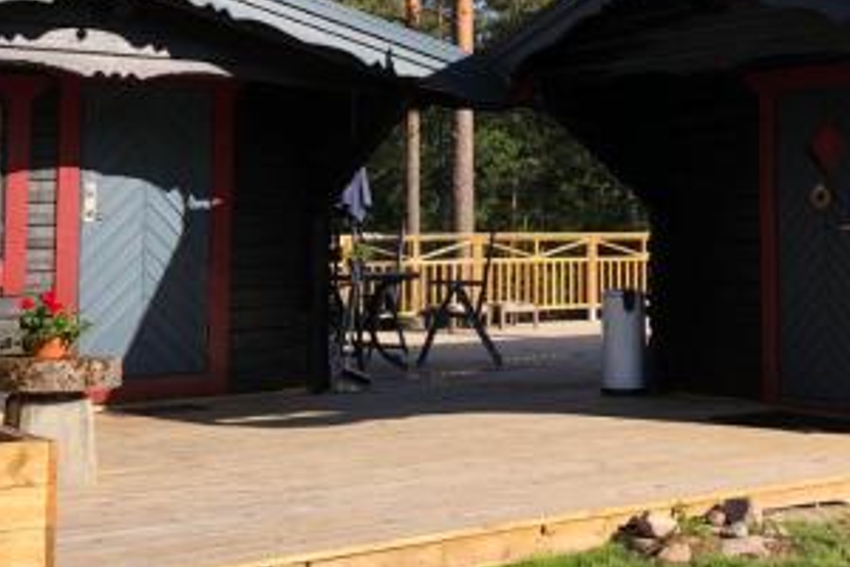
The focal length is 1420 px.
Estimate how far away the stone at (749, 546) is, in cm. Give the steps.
Endpoints: (718, 546), (772, 546)
True size ≈ 19.0 cm
Size in the image = 772 − 718 = 54 px
Distance from the camera = focal length × true size / size in the image = 1420 × 19.0 / 54 = 499.6 cm
